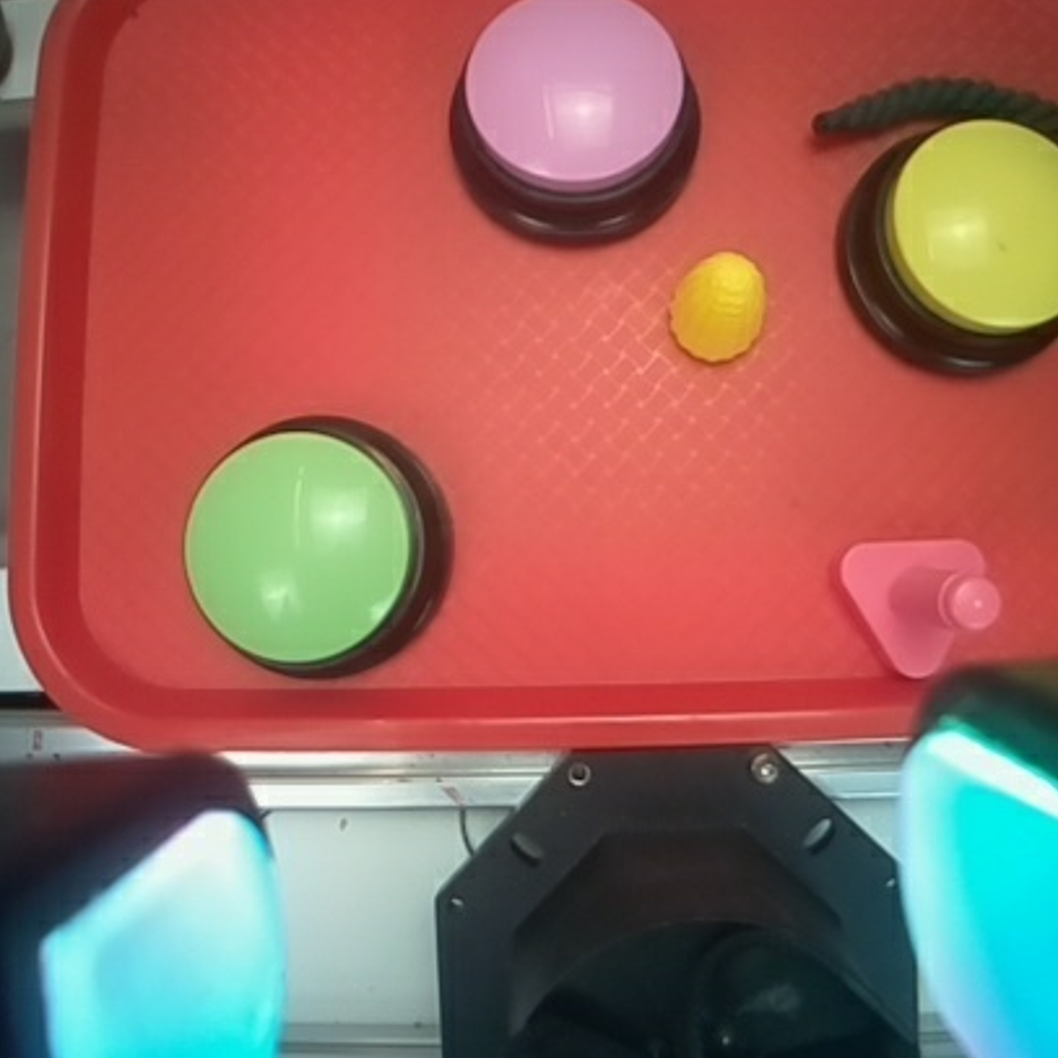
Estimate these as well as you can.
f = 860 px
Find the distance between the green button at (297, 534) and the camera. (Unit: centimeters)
Around 25.1 centimeters
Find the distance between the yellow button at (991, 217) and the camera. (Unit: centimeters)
Around 26.5 centimeters
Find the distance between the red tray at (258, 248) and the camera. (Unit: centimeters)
Around 29.3 centimeters
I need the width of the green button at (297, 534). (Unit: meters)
Around 0.068 meters
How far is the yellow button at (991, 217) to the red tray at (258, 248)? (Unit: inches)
Around 9.6 inches
